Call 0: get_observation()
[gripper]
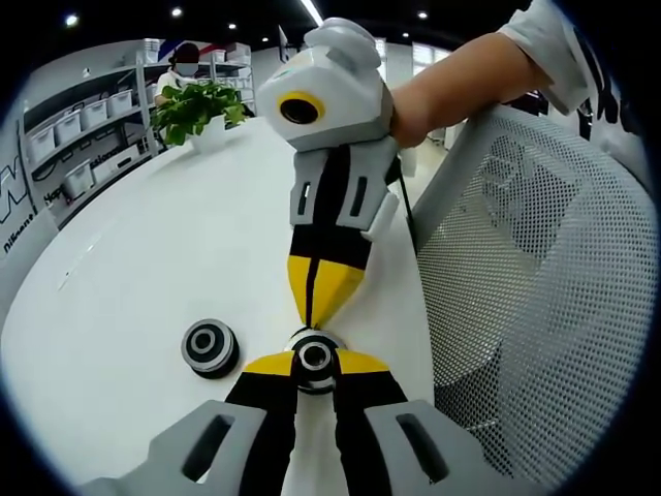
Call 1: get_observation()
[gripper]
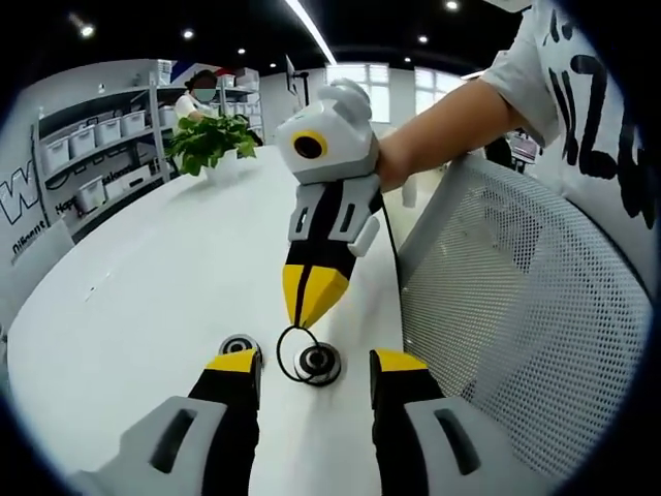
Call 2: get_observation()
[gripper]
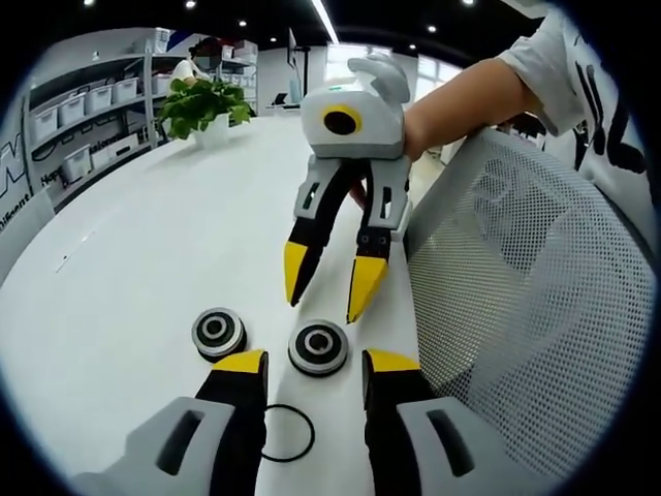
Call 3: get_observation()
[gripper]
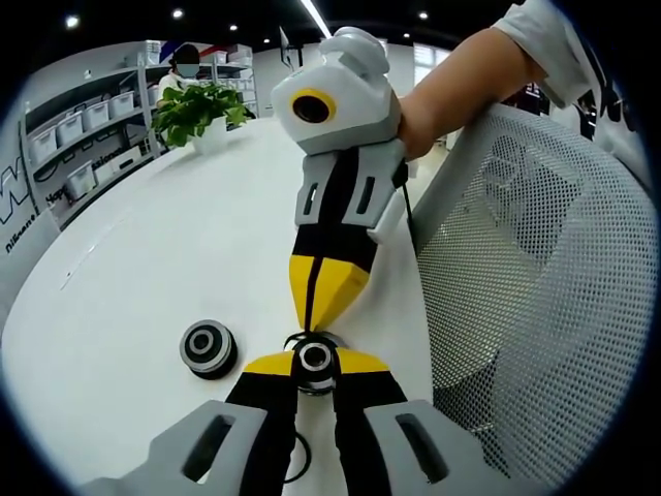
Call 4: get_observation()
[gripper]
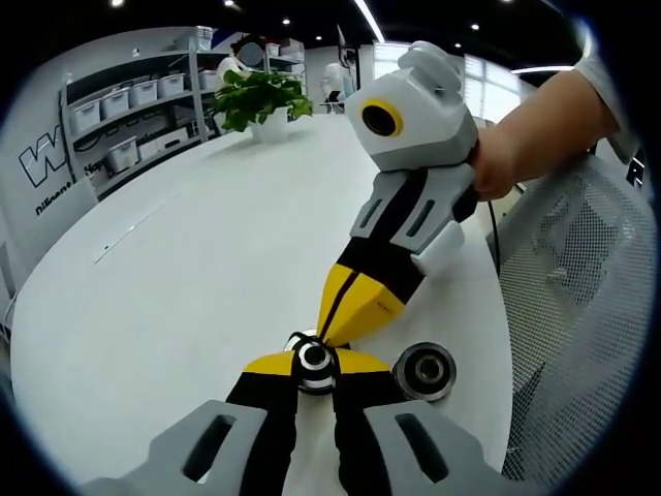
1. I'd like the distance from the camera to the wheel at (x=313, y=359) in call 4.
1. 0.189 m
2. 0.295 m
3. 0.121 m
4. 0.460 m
3
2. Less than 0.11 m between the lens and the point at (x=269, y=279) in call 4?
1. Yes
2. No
2
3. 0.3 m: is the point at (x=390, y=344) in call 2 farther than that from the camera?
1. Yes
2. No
2
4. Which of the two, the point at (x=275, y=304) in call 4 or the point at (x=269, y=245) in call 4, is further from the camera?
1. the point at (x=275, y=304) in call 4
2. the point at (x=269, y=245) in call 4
2
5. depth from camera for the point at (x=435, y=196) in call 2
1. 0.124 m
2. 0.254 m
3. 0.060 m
2
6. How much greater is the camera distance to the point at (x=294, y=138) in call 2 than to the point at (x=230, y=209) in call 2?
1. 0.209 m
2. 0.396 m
2
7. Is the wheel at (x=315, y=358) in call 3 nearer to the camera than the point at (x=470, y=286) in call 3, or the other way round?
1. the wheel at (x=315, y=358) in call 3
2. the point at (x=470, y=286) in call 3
1
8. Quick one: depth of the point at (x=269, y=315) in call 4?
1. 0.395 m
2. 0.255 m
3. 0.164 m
3
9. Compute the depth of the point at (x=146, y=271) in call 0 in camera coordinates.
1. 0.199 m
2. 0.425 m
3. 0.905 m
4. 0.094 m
1
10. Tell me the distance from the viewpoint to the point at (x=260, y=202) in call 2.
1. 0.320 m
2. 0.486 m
1
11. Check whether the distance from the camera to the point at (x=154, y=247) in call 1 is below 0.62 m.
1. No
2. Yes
2
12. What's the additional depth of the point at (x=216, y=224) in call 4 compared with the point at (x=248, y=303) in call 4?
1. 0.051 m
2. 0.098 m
2
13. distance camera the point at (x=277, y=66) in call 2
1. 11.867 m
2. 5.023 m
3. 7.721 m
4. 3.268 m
4
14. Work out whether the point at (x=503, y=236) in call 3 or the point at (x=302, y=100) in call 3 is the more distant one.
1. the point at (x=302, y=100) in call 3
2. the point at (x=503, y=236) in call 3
2
